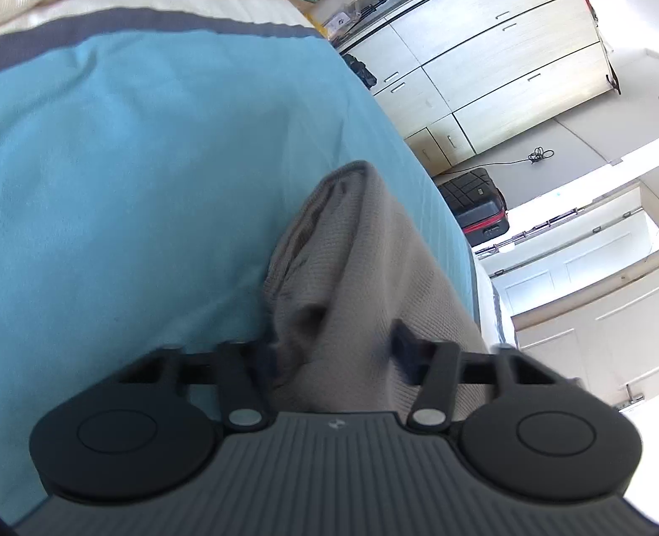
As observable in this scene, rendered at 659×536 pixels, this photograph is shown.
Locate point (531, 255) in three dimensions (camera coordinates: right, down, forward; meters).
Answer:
(1.839, -0.096, 2.433)

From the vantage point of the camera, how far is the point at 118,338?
0.105 metres

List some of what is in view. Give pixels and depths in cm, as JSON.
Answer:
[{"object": "blue bedspread", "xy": [121, 163], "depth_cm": 12.7}, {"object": "grey garment", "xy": [356, 262], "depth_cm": 14.7}]

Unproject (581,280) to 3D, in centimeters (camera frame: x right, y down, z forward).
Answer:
(223.3, 13.3, 212.1)

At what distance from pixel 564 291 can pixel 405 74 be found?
223.6cm

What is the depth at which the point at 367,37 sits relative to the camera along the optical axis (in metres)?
1.289

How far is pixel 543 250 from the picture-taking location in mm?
2363

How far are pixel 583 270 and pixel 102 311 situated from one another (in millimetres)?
3125

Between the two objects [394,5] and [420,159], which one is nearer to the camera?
[394,5]

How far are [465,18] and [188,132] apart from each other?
170.8 cm

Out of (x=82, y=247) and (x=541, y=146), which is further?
(x=541, y=146)

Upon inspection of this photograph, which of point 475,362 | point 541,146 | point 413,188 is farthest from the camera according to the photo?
point 541,146

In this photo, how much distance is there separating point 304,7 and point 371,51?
0.440 m

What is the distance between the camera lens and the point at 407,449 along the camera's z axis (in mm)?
51

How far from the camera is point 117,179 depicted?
123mm

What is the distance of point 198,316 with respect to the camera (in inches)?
5.41

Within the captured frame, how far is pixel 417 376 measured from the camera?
100mm

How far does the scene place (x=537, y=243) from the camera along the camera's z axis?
233.6 centimetres
